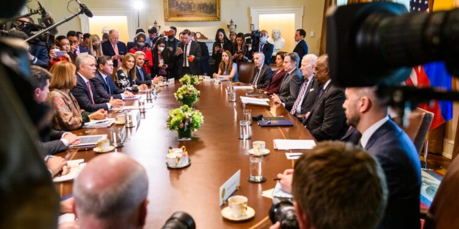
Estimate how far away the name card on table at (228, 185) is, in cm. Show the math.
Edges: (240, 169), (219, 206)
Physical span ≈ 17.3 cm
Span in the image = √((240 - 219)² + (206 - 169)²) = 43 px
Focal length ≈ 380 px
Distance = focal length × physical span / span in the image = 380 × 17.3 / 43 = 152.9 cm
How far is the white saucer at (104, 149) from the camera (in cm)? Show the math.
Edges: (92, 150), (115, 148)
Physical span ≈ 13.4 cm
Span in the image = √((115 - 92)² + (150 - 148)²) = 23 px
Distance = focal length × physical span / span in the image = 380 × 13.4 / 23 = 221.4 cm
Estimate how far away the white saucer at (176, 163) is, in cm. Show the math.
Edges: (166, 164), (190, 161)
Physical span ≈ 12.7 cm
Span in the image = √((190 - 166)² + (164 - 161)²) = 24 px
Distance = focal length × physical span / span in the image = 380 × 12.7 / 24 = 201.1 cm
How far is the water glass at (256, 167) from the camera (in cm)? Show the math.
Edges: (258, 156), (256, 183)
Physical span ≈ 12.4 cm
Span in the image = √((258 - 256)² + (183 - 156)²) = 27 px
Distance = focal length × physical span / span in the image = 380 × 12.4 / 27 = 174.5 cm
